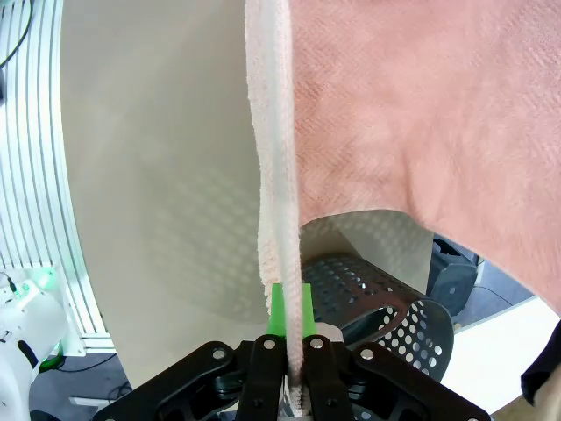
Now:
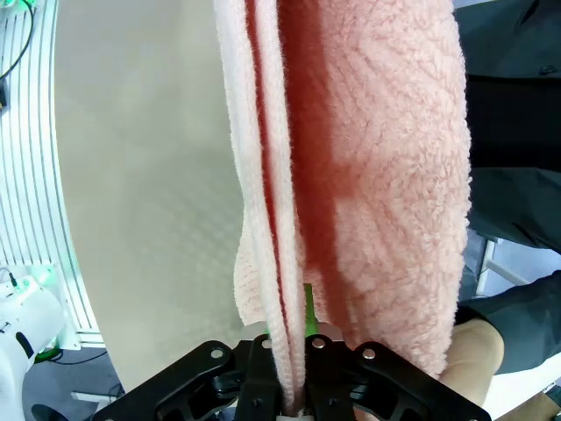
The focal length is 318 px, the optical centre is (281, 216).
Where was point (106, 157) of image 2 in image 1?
[118, 147]
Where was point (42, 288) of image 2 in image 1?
[43, 293]
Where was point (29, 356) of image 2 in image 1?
[33, 366]
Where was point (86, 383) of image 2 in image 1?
[84, 388]
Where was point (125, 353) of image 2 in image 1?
[138, 359]
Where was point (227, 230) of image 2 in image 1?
[250, 223]
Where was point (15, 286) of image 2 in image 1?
[14, 291]
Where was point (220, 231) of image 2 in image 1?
[243, 225]
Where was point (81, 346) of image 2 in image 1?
[86, 351]
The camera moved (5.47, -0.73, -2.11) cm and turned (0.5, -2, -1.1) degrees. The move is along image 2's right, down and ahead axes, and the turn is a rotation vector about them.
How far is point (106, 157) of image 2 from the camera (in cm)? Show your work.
Match in image 1: (118, 147)
Lens distortion: too large to triangulate
Depth ≈ 42.5 cm
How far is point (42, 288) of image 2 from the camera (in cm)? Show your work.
Match in image 1: (43, 293)
Lens distortion: too large to triangulate
Depth ≈ 57.8 cm
